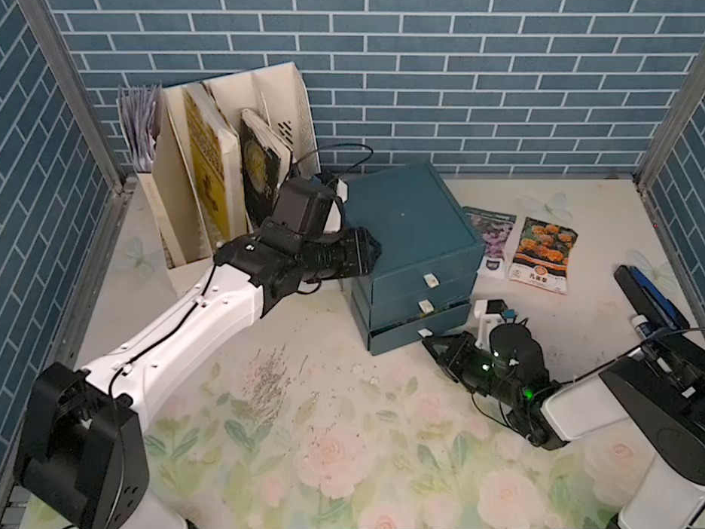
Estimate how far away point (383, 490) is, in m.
0.828
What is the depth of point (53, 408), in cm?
43.8
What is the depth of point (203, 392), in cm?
92.0
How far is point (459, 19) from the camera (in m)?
0.988
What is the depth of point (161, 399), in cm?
48.4
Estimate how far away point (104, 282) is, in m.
1.062
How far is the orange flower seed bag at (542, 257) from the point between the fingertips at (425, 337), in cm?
32.2
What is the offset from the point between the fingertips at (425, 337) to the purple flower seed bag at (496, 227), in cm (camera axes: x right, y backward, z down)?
16.9, -19.9, -18.7
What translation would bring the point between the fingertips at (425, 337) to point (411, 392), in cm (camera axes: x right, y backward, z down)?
-2.5, 1.3, 8.8
